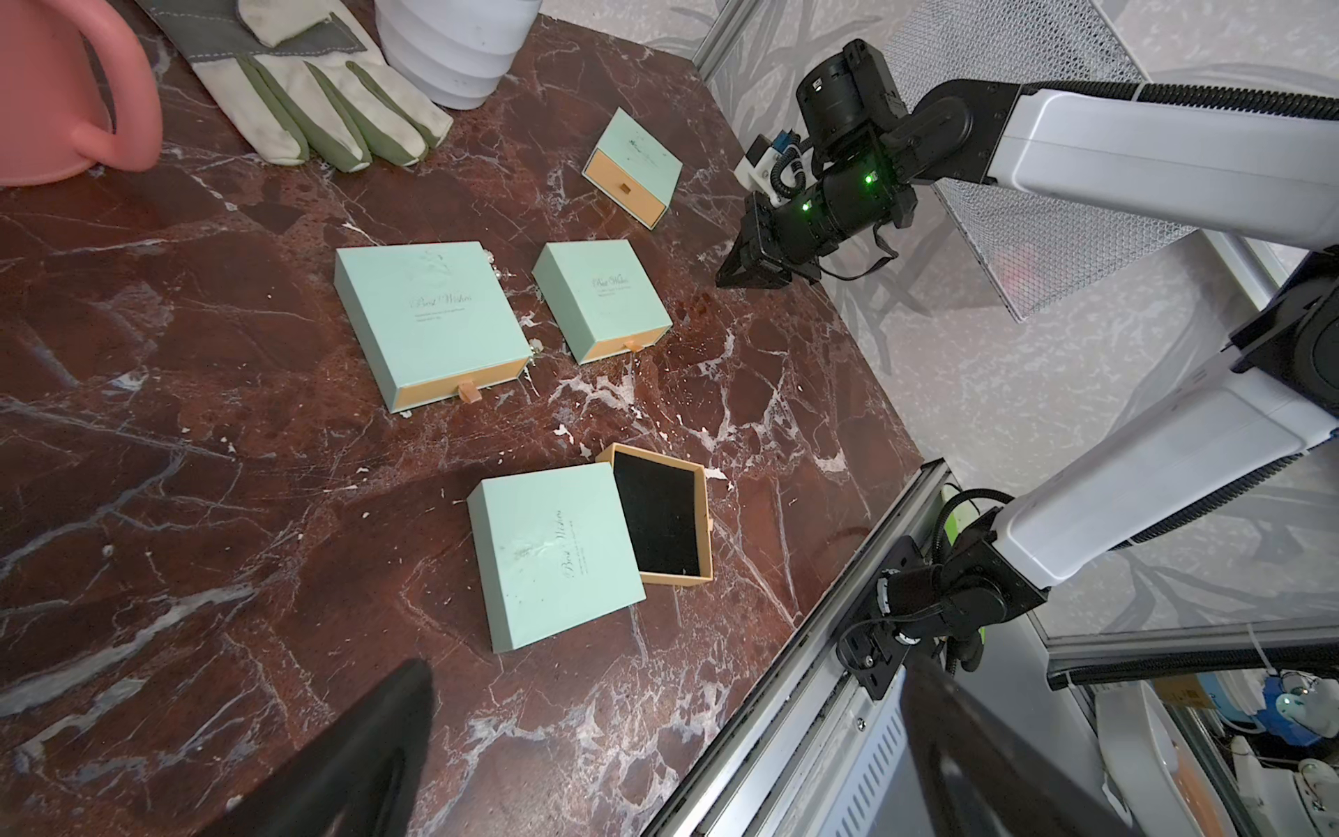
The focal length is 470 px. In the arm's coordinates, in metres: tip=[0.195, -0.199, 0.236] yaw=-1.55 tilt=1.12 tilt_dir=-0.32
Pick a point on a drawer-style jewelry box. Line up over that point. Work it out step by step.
Drawer-style jewelry box: at (552, 557)
Where the gripper would land: (431, 708)
Gap right in the image ≈ 0.045 m
Gap up in the image ≈ 0.075 m
Image right, in the arm's axes = (cos(yaw), sin(yaw)) = (cos(-1.55), sin(-1.55)) = (0.021, -1.000)
Image up, in the arm's axes = (-sin(yaw), cos(yaw)) = (1.000, 0.021)
Move = gap right · image right + gap up · image up = 0.045 · (0.021, -1.000) + 0.075 · (1.000, 0.021) = (0.076, -0.043) m
Target = tip + move = (0.195, -0.199) + (0.076, -0.043) = (0.271, -0.242) m
Length of the move = √(0.076² + (-0.043)²) = 0.087 m
Lined up already (within 0.02 m)? 0.087 ≥ 0.02, so no
